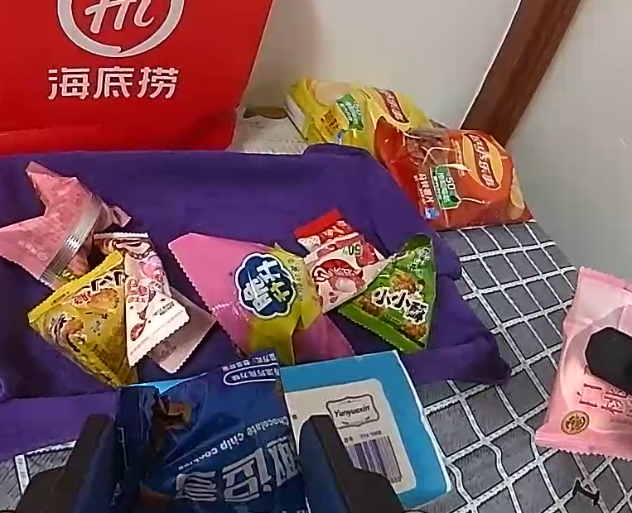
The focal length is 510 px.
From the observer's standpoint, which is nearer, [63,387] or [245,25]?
[63,387]

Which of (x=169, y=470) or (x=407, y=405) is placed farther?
(x=407, y=405)

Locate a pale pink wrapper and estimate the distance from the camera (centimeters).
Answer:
(51, 228), 26.7 centimeters

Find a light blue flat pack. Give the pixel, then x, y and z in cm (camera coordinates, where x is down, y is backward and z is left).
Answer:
(374, 427), at (8.5, -24.8, -3.2)

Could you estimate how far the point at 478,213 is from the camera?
1.667 feet

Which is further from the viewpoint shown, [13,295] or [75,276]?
[75,276]

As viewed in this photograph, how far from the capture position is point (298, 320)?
0.291 meters

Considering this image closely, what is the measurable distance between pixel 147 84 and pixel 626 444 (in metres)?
0.364

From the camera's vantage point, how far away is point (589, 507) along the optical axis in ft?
1.083

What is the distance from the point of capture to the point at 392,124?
0.531m

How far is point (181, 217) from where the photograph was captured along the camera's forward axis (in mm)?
378

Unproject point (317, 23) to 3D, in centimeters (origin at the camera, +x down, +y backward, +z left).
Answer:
(-25.7, -52.4, -1.2)

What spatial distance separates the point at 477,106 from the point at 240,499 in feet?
2.496

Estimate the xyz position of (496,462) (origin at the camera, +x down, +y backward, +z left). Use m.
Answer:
(0.143, -0.331, -0.137)

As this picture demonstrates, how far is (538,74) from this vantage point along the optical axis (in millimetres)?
682

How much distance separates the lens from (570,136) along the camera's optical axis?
26.36 inches

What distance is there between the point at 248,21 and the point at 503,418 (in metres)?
0.351

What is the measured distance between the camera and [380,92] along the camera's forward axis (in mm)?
547

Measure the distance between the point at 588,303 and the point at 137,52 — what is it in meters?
0.313

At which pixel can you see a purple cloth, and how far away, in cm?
(233, 195), 40.9 cm

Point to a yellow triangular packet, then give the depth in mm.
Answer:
(84, 319), 235 mm

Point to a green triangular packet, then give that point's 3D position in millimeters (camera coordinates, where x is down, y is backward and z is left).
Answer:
(395, 303), at (33, -364, -58)

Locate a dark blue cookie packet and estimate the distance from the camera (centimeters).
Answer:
(217, 468), 10.9 centimeters
